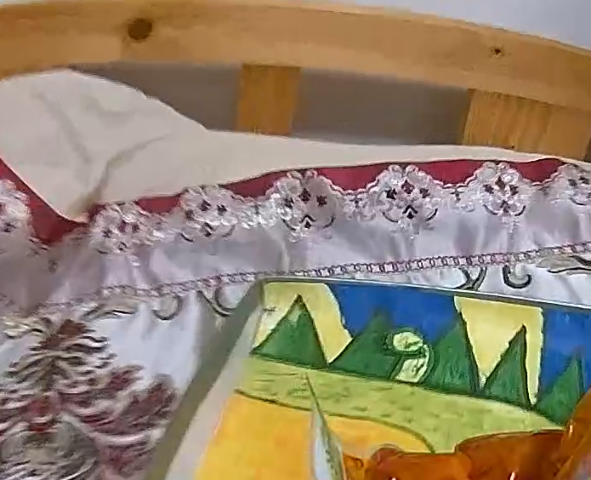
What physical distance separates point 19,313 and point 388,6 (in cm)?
39.0

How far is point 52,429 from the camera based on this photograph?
1.034 feet

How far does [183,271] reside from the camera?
1.437 feet

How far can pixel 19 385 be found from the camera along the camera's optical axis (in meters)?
0.350

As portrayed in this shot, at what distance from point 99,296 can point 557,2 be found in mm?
472

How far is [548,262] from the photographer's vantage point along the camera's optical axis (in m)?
0.425

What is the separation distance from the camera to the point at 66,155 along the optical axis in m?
0.451

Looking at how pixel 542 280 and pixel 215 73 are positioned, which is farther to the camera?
pixel 215 73

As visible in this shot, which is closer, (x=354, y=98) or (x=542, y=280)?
(x=542, y=280)

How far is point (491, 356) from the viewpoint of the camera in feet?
1.165

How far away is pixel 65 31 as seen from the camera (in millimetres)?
479

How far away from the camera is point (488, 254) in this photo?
435 mm

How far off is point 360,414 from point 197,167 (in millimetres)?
227

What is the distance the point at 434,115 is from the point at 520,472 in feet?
1.395

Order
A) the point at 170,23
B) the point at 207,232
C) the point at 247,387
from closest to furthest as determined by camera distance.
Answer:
the point at 247,387
the point at 207,232
the point at 170,23

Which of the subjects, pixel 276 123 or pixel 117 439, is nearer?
pixel 117 439

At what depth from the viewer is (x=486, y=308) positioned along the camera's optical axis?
0.370 metres

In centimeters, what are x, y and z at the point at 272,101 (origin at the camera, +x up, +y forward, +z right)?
(11.4, 51.3, -2.2)

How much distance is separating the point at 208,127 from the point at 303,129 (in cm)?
7.8

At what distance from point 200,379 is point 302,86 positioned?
28.0 centimetres

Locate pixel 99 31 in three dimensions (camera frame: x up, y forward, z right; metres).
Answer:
(0.175, 0.481, -0.164)

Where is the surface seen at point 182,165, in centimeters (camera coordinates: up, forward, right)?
(5.7, 46.4, -8.5)

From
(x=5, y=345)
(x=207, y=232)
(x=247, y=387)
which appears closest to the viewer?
(x=247, y=387)
